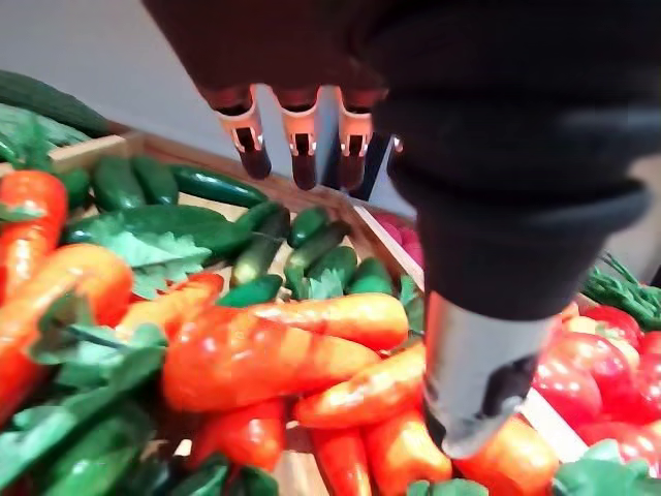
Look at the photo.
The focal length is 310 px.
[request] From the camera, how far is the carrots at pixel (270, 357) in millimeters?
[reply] 137 mm.
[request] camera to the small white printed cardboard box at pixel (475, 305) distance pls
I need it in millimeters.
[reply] No small white printed cardboard box in view.
